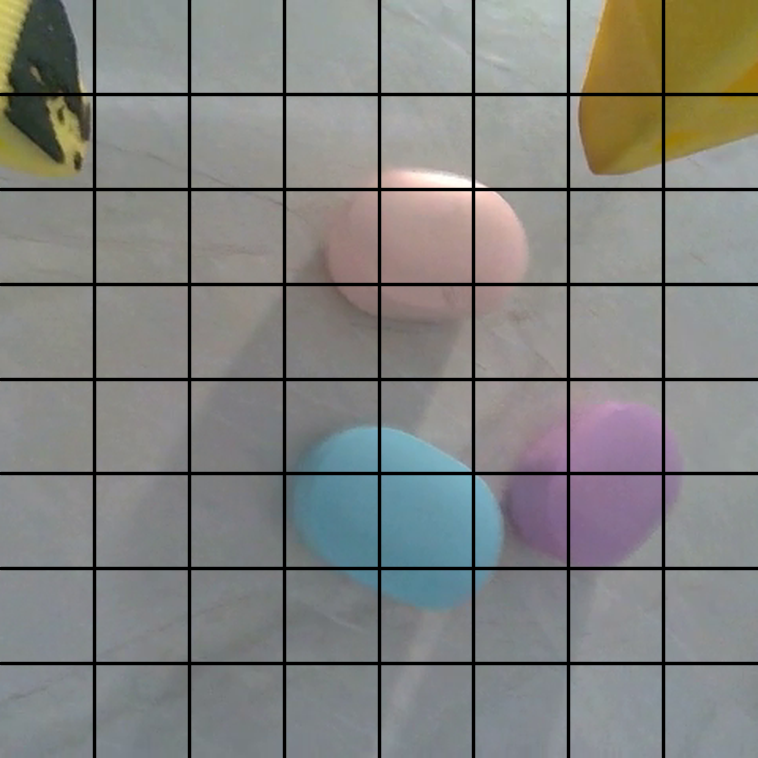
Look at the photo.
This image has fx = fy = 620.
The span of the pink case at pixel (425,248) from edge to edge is 4 cm.
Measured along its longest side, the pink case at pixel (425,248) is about 6 cm.
